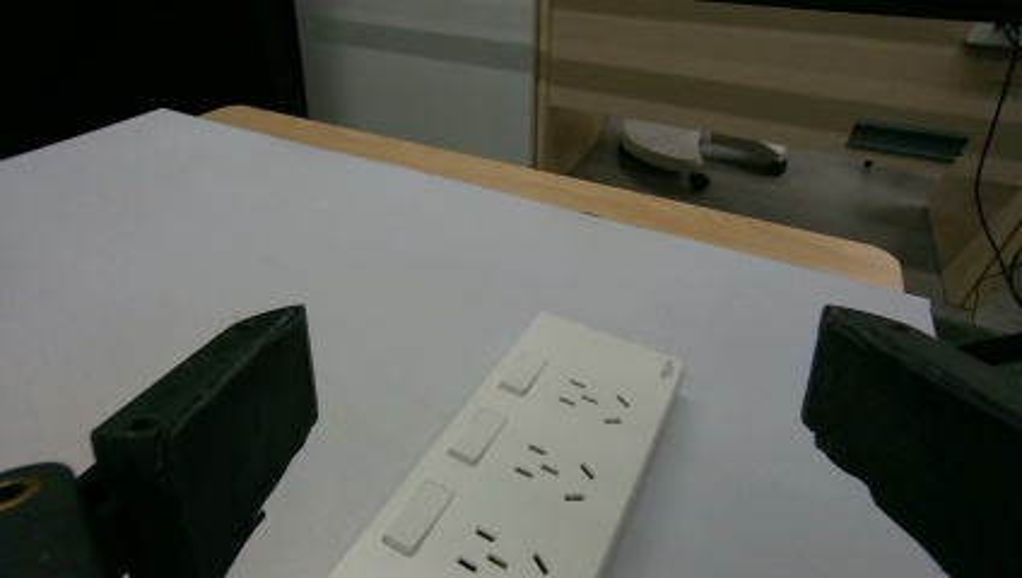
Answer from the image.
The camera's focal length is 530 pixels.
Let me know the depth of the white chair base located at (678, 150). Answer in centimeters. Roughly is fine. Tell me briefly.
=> It's roughly 179 centimeters from the lens.
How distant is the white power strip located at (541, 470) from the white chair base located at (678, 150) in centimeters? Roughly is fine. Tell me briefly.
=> Roughly 176 centimeters in a straight line.
